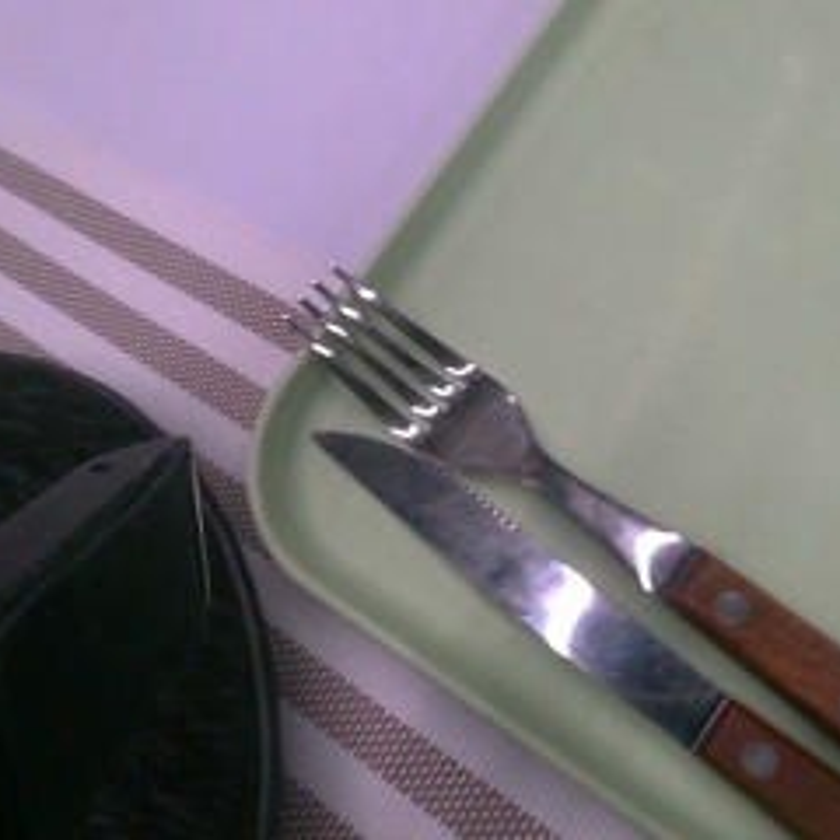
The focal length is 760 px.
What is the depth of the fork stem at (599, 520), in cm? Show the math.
Real span ~ 3.7 cm
Opposite edges: (531, 474), (673, 570)
Apparent span = sqrt((673 - 531)**2 + (570 - 474)**2) = 171 px
Depth = focal length * real span / apparent span = 760 * 3.7 / 171 = 16.4 cm
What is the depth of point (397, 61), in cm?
22.8
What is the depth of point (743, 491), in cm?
16.1
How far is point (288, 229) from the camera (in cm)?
21.3
